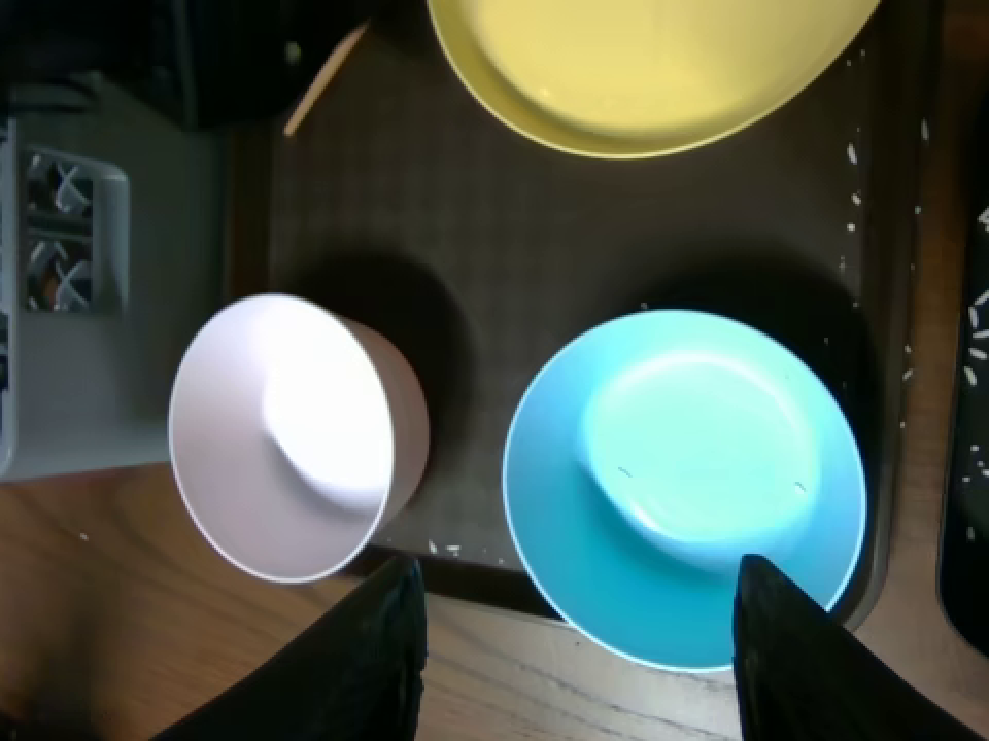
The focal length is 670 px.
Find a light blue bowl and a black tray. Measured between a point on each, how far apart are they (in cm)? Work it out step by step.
Light blue bowl: at (685, 455), depth ≈ 26.1 cm
Black tray: at (479, 239), depth ≈ 29.1 cm
Offset across the image ≈ 12.3 cm
Depth offset = 29.1 − 26.1 = 3.0 cm
Total distance = √(offset across the image² + depth offset²) = √(12.3² + 3.0²) = 12.7 cm
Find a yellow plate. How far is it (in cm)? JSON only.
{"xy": [615, 79], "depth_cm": 26.5}
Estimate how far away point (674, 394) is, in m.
0.26
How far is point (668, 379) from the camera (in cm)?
26.0
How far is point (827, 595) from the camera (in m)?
0.21
